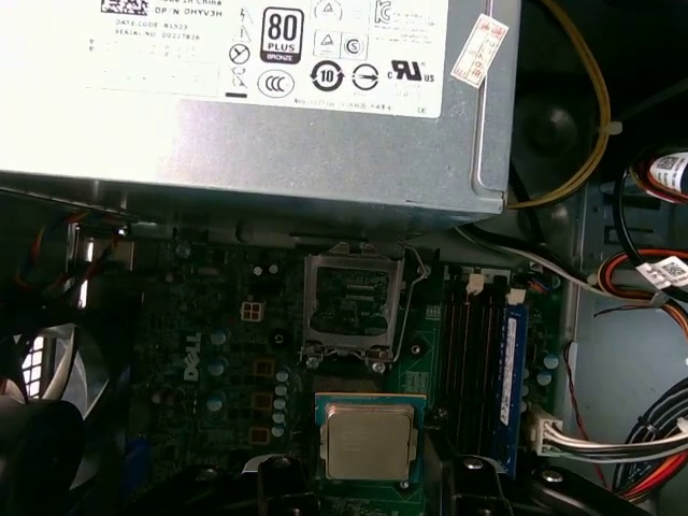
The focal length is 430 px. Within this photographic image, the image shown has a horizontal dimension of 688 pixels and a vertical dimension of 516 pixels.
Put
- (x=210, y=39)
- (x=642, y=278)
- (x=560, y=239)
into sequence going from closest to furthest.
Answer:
(x=210, y=39) < (x=642, y=278) < (x=560, y=239)

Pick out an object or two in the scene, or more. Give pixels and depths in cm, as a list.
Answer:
- dark square socket (353, 299): 23.4 cm
- motherboard (215, 355): 23.2 cm
- grey power supply (248, 97): 9.2 cm
- cpu (369, 441): 14.6 cm

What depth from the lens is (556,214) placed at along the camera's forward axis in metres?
0.246

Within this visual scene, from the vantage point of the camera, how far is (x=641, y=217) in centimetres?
24.1

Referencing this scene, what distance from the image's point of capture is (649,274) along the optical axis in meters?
0.173

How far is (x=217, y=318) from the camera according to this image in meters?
0.232

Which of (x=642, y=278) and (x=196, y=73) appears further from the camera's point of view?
(x=642, y=278)

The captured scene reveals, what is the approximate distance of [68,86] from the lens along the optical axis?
91 mm

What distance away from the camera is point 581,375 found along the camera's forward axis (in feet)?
0.820

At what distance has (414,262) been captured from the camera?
0.234 m

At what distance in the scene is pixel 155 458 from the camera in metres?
0.232

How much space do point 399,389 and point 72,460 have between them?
0.153 meters

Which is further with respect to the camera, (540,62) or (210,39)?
(540,62)

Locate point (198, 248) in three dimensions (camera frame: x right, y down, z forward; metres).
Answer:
(-0.079, -0.008, 0.233)

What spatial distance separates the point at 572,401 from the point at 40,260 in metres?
0.266

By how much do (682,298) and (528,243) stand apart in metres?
0.076

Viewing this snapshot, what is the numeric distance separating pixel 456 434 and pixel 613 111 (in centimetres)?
19.9

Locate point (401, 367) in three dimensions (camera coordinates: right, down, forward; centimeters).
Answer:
(3.2, 5.7, 23.5)
